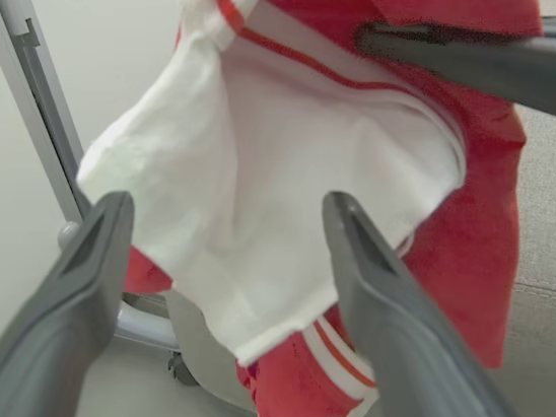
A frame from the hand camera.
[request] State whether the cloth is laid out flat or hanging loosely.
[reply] Hanging loosely
[request] Check the photo: how much farther is point column 158, row 407 than point column 6, row 277 (centimetres)? A rough figure will do.
[reply] Around 11 cm.
[request] In this picture, how far from the camera is the hanging garment at column 325, row 25 (centimetres)? A rough figure will do.
[reply] Around 17 cm.
[request] In this picture, how far from the camera is point column 457, row 83 (centimetres)? A rough figure will do.
[reply] Around 17 cm.
[request] depth of point column 540, row 411
[centimetres] A rough figure will do.
[reply] Around 35 cm.
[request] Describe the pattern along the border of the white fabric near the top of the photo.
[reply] A thin red stripe runs along the white fabric near its edge.
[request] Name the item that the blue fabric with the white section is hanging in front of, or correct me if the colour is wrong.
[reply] The fabric is red, not blue.
